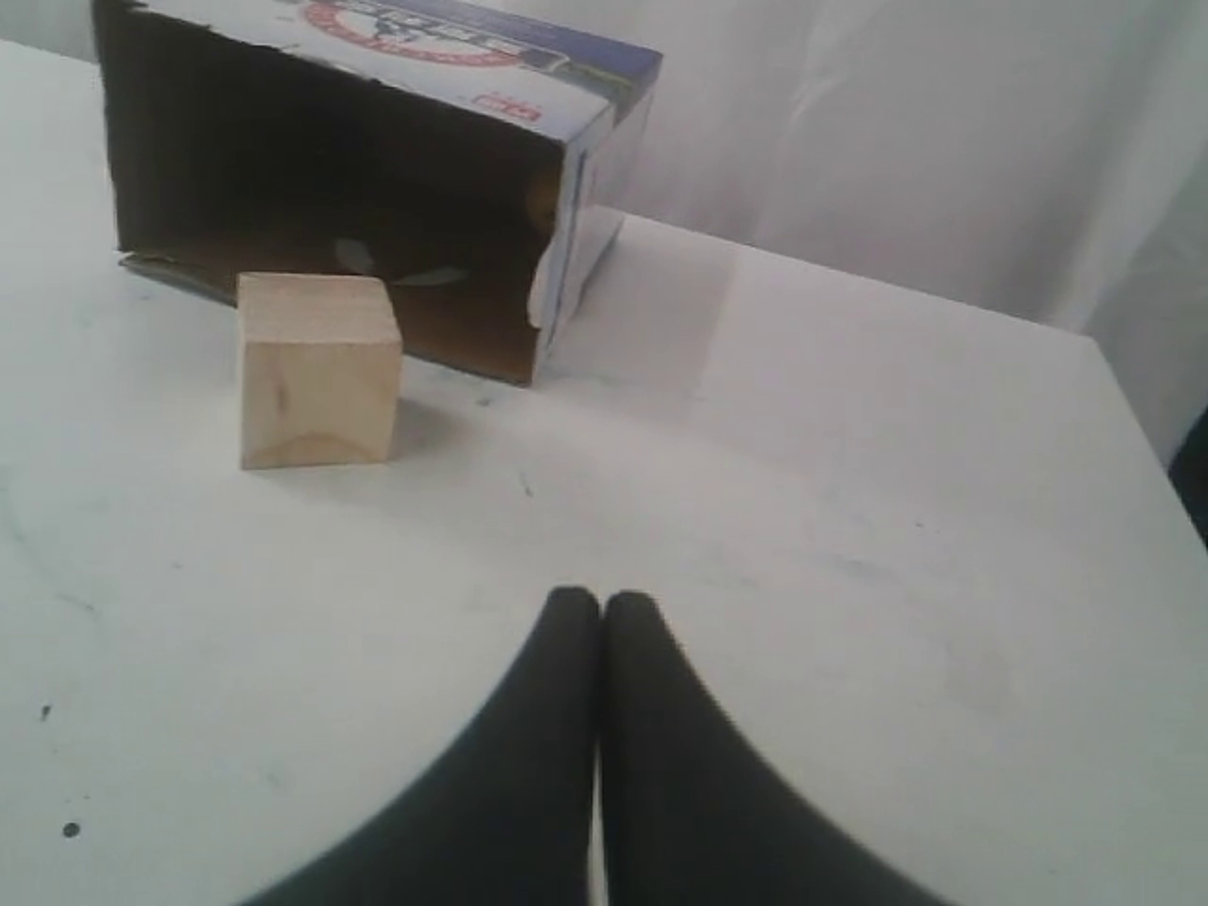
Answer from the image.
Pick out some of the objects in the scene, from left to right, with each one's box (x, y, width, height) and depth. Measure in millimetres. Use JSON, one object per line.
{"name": "open cardboard box", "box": [94, 0, 567, 383], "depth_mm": 438}
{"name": "wooden block", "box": [238, 274, 164, 194], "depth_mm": 367}

